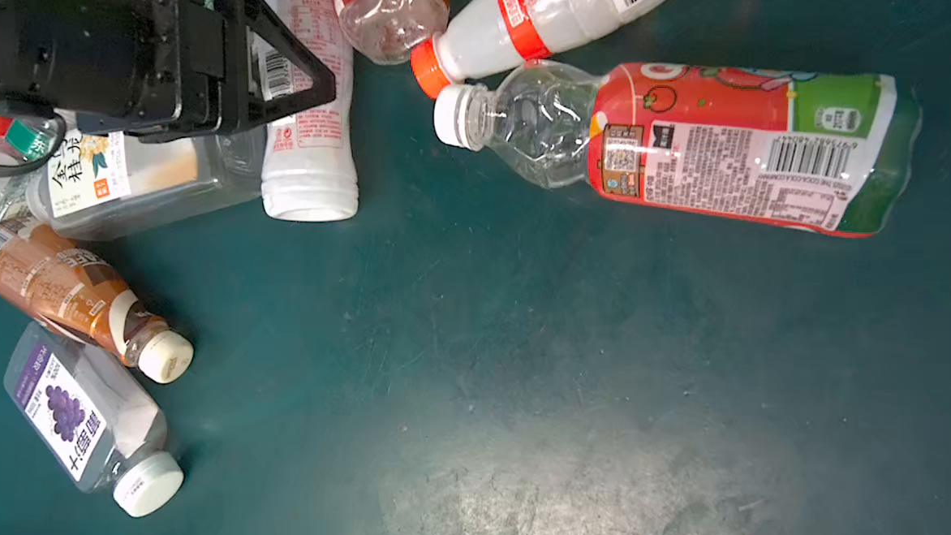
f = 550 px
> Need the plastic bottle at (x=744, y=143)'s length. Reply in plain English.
About 8.2 inches, I think.
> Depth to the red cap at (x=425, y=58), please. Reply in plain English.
Close to 12.1 inches.
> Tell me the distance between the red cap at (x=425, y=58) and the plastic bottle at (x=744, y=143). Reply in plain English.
Roughly 6.9 inches.
